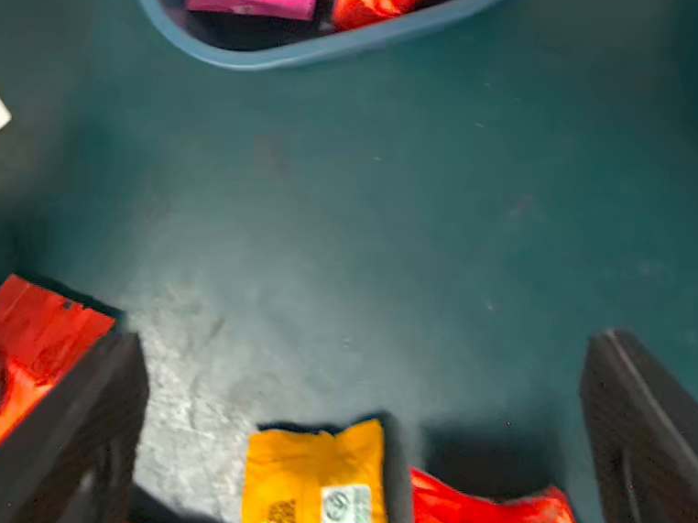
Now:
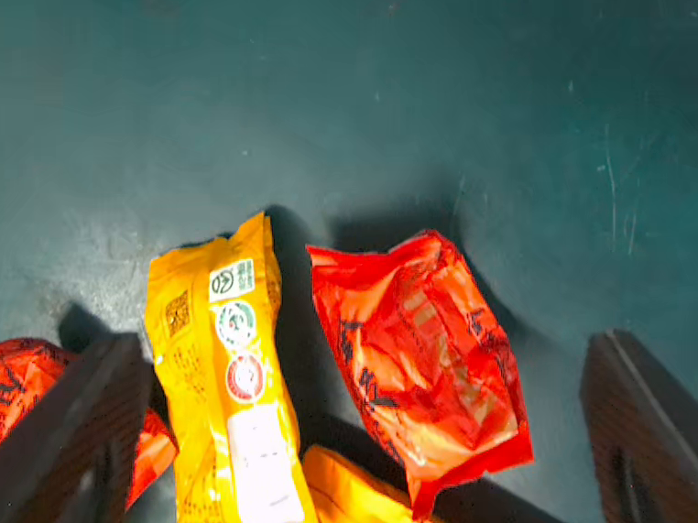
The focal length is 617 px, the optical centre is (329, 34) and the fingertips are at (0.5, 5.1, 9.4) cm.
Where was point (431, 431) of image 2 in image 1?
out of view
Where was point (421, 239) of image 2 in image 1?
[541, 499]
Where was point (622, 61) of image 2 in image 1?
out of view
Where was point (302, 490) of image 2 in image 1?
out of view
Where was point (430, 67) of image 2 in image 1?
[547, 284]
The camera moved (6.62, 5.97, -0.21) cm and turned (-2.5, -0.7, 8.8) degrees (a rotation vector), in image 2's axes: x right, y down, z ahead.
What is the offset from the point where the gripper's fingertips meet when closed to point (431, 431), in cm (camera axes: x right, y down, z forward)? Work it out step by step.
Same point in image 1: out of view, so can't triangulate
Estimated depth ~ 21.0 cm
Right of the camera ~ 3.5 cm
Down from the camera ~ 12.6 cm
Offset = (right, down, depth) - fingertips = (3.5, 12.6, 21.0) - (0.5, 5.1, 9.4) = (3.0, 7.5, 11.6) cm
Between the fingers? no
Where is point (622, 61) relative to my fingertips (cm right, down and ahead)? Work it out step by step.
Same point in image 1: out of view, so can't triangulate
Estimated depth ~ 25.6 cm
Right of the camera = (x - centre x) * depth / focal length = (622 - 329) * 25.6 / 617 = 12.2 cm
Down from the camera = (y - centre y) * depth / focal length = (61 - 34) * 25.6 / 617 = 1.1 cm
Offset = (right, down, depth) - fingertips = (12.2, 1.1, 25.6) - (0.5, 5.1, 9.4) = (11.7, -4.0, 16.2) cm
Between the fingers? no
